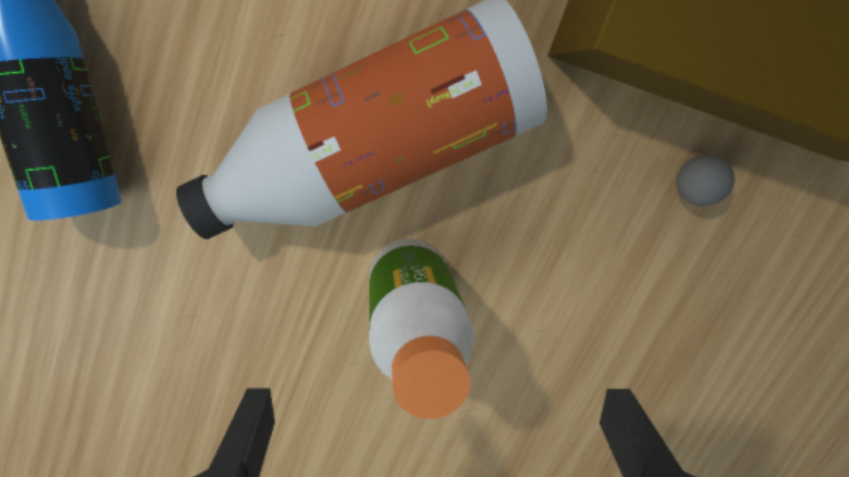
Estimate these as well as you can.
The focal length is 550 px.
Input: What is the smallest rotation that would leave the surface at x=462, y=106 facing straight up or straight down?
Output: 9 deg
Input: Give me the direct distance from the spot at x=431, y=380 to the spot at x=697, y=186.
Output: 0.192 m
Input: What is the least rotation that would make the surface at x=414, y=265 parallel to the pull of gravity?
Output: 0 deg
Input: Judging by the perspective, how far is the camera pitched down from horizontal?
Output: 73 deg
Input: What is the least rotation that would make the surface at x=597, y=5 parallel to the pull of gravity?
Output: 0 deg
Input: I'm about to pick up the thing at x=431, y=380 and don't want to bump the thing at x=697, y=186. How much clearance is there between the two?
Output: 0.136 m
